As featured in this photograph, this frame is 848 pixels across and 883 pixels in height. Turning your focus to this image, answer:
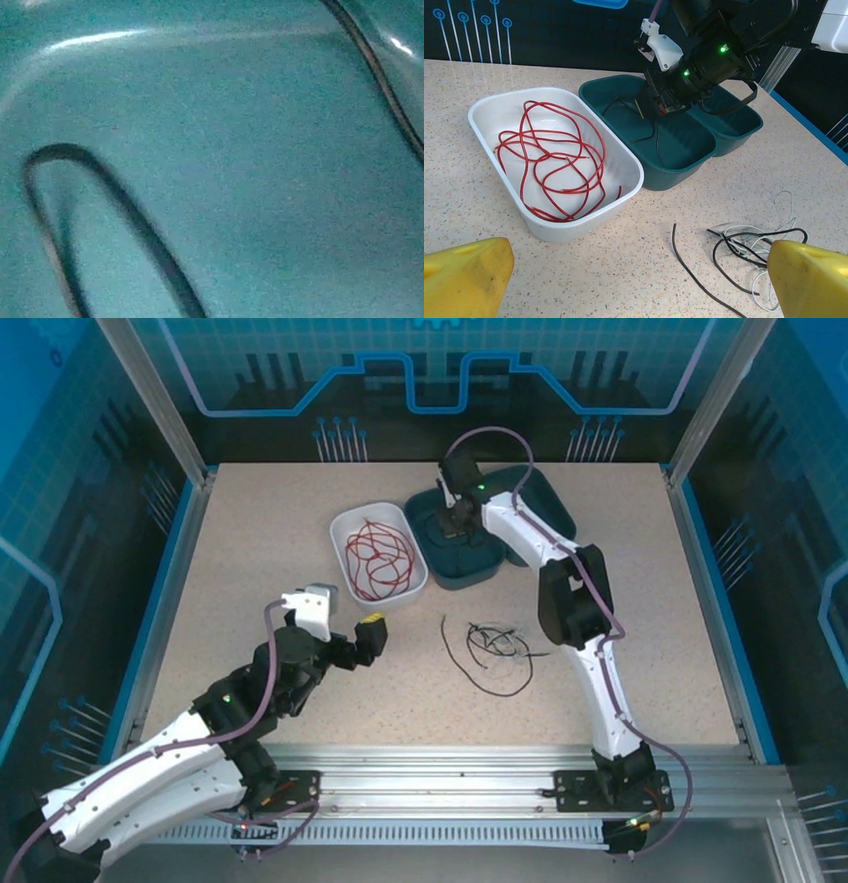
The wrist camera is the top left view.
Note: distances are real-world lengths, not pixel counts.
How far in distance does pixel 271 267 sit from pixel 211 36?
0.066 meters

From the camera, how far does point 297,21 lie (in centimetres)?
15.1

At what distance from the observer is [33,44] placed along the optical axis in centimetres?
14.8

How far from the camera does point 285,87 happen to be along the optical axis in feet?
0.499

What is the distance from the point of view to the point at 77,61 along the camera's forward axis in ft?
0.504

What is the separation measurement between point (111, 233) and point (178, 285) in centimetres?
2.4

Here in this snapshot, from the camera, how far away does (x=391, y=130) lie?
0.485 feet

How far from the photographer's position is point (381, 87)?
0.147 metres

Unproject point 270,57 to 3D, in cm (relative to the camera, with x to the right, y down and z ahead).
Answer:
(1.6, -2.8, 15.3)

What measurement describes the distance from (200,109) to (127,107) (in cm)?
2.0

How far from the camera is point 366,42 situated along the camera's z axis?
146 millimetres

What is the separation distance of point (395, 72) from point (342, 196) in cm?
3.7

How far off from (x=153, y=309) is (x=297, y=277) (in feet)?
0.133

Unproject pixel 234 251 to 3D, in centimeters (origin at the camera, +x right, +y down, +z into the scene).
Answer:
(0.6, 2.5, 14.7)

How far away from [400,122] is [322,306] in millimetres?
54

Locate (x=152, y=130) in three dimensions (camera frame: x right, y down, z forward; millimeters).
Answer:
(-17, -8, 153)

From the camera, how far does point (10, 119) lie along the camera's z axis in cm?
15.3

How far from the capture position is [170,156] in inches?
5.99
